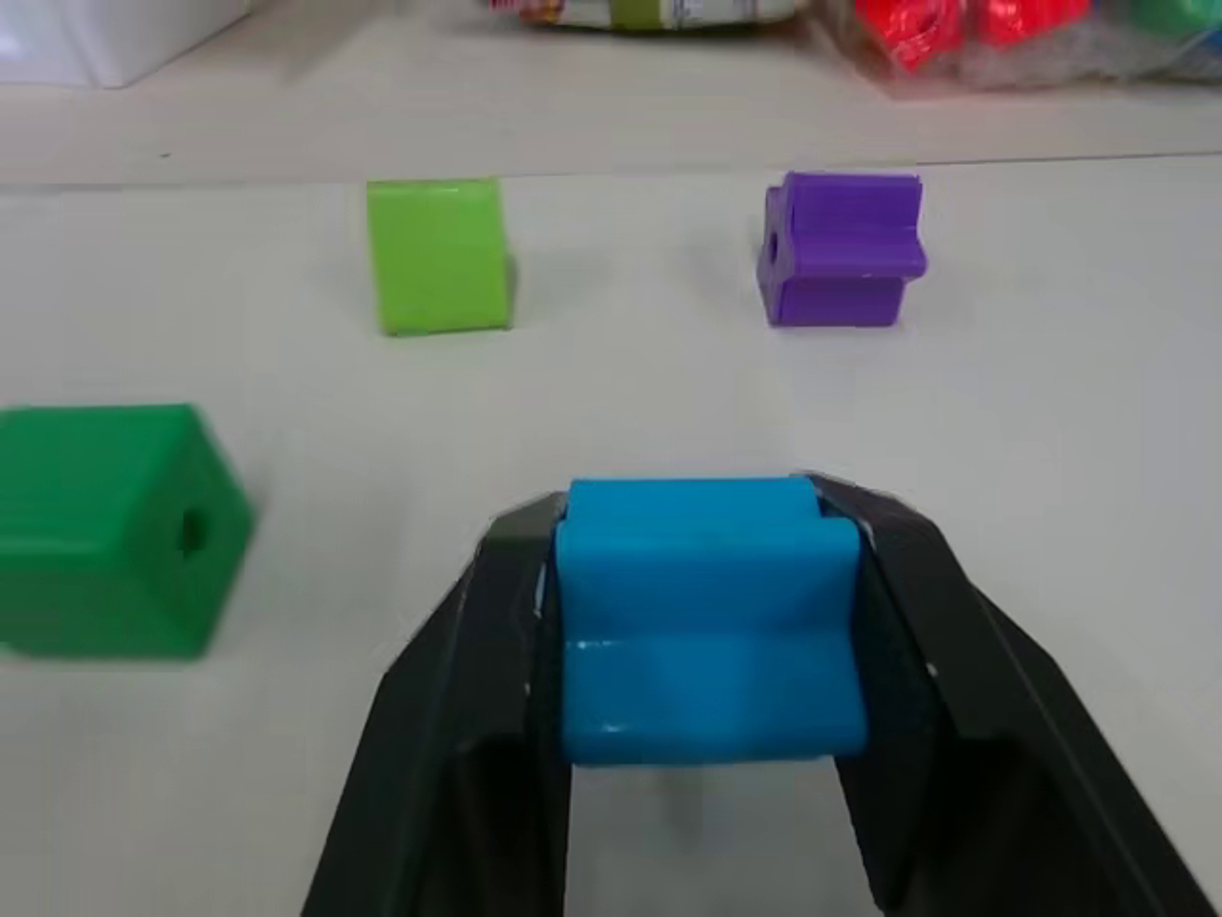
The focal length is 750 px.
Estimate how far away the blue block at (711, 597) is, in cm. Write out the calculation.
Real size ≈ 2.8 cm
Edge pixels: (708, 480), (716, 762)
Size in pixels = √((716 - 708)² + (762 - 480)²) = 282 px
Depth = focal length · real size / size in pixels = 750 · 2.8 / 282 = 7.4 cm
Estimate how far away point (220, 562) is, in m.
0.13
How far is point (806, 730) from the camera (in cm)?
7.0
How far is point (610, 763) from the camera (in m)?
0.07
